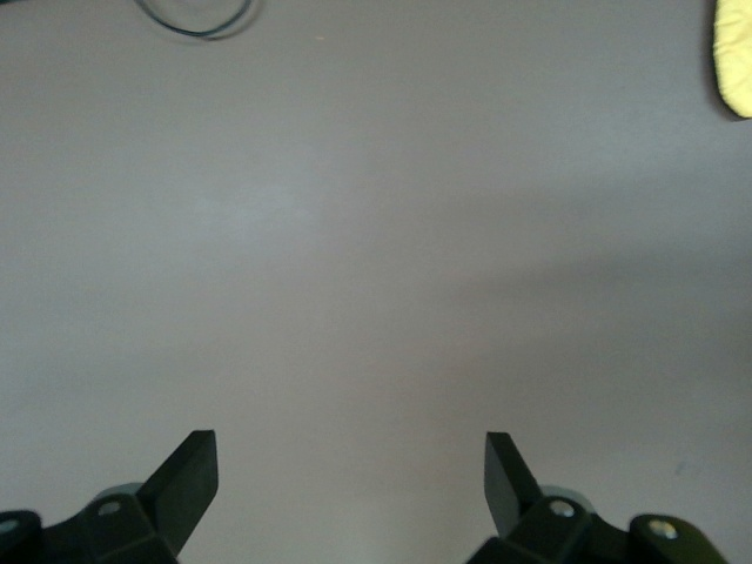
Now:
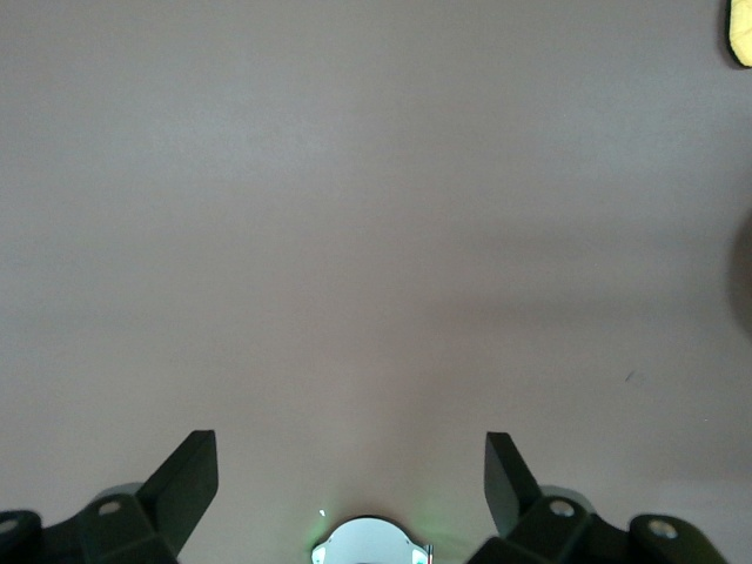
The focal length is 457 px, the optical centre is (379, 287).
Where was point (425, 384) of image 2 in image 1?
[448, 505]
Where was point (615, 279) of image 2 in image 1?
[642, 364]
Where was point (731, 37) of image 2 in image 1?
[722, 90]
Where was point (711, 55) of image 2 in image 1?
[704, 111]
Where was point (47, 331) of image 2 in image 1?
[40, 498]
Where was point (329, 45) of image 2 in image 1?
[285, 167]
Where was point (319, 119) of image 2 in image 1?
[286, 244]
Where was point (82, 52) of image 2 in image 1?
[39, 215]
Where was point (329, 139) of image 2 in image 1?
[300, 263]
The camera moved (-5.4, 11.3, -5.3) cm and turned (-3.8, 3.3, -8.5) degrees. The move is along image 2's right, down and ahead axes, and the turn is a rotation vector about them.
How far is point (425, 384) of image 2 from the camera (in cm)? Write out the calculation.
In image 1: (448, 505)
Lens distortion: small
Corrected for the turn = (448, 505) rotated by (3.8, -3.3, 8.5) degrees = (390, 474)
Parallax in y = 474 - 384 = 90 px
Pixels from centre = 474 - 287 = 187 px
Depth = (focal length · move down - pixels from centre · move ahead) / parallax = (457 · 11.3 - 187 · (-5.3)) / 90 = (5164.1 - (-991.1)) / 90 = 6155.2 / 90 = 68.4 cm
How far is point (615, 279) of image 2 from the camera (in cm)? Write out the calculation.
In image 1: (642, 364)
Lens distortion: small
Corrected for the turn = (642, 364) rotated by (3.8, -3.3, 8.5) degrees = (594, 366)
Parallax in y = 366 - 279 = 87 px
Pixels from centre = 366 - 287 = 79 px
Depth = (focal length · move down - pixels from centre · move ahead) / parallax = (457 · 11.3 - 79 · (-5.3)) / 87 = (5164.1 - (-418.7)) / 87 = 5582.8 / 87 = 64.2 cm
